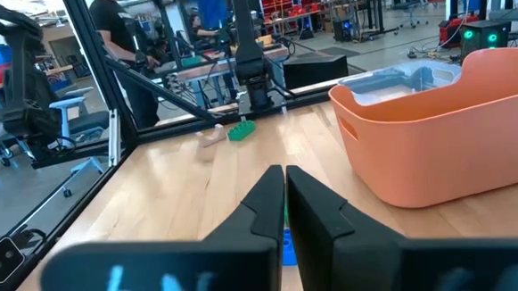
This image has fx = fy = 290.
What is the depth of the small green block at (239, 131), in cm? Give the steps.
True span ≈ 6.9 cm
Edges: (229, 139), (253, 122)
Apparent span = √((253 - 229)² + (139 - 122)²) = 29 px
Distance = focal length · true span / apparent span = 290 · 6.9 / 29 = 69.0 cm
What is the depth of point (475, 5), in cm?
354.1
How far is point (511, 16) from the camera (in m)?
2.902
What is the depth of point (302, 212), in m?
0.086
